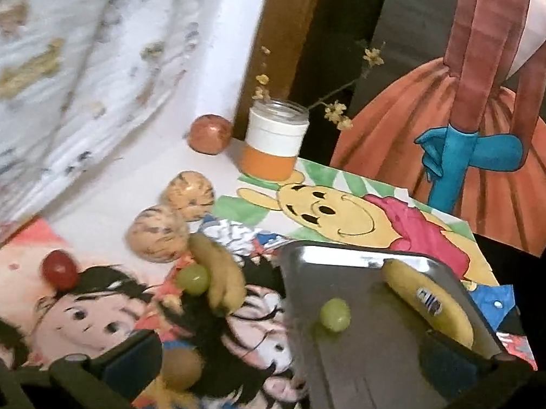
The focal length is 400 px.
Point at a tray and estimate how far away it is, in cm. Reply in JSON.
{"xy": [395, 381], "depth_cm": 29.8}
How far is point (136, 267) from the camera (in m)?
0.333
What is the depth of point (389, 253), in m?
0.442
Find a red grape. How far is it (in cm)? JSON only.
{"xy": [58, 268], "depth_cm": 27.1}
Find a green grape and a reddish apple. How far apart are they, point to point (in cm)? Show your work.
Green grape: at (335, 313), depth ~ 32.9 cm
Reddish apple: at (209, 133), depth ~ 57.7 cm
Gap in the image plane ~ 26.8 cm
Depth gap = 57.7 - 32.9 = 24.8 cm
Total distance = sqrt(gap in the image plane**2 + depth gap**2) = sqrt(26.8**2 + 24.8**2) = 36.5 cm
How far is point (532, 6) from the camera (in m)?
0.636
